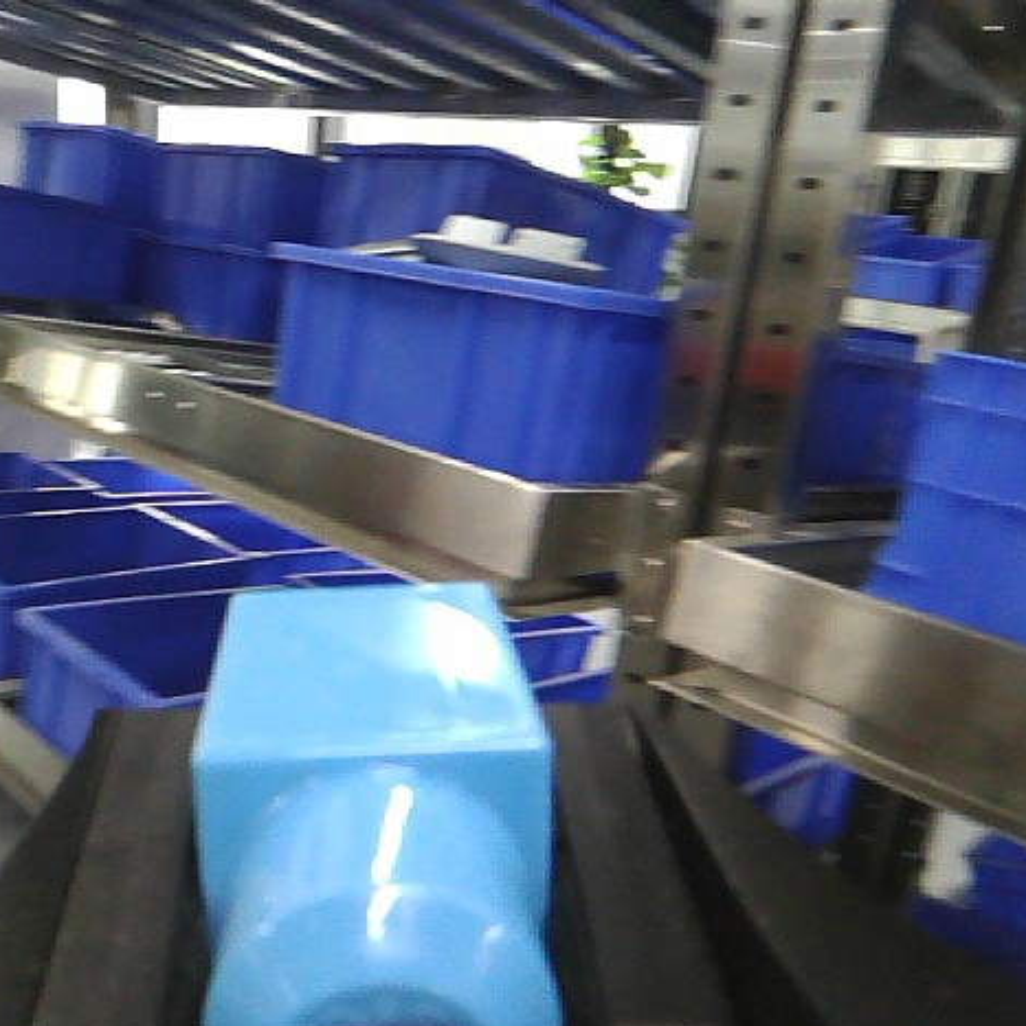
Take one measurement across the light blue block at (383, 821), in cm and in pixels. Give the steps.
Physical span ≈ 3.1 cm
Edge pixels: (196, 828), (551, 816)
Span in pixels = sqrt((551 - 196)^2 + (828 - 816)^2) = 355 px
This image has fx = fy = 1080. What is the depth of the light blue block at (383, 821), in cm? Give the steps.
Depth = focal length * physical span / span in pixels = 1080 * 3.1 / 355 = 9.4 cm
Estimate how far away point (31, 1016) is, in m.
0.073
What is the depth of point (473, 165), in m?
1.171
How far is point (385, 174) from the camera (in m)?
1.266
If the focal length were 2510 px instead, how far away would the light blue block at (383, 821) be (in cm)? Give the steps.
Depth = focal length * physical span / span in pixels = 2510 * 3.1 / 355 = 21.9 cm
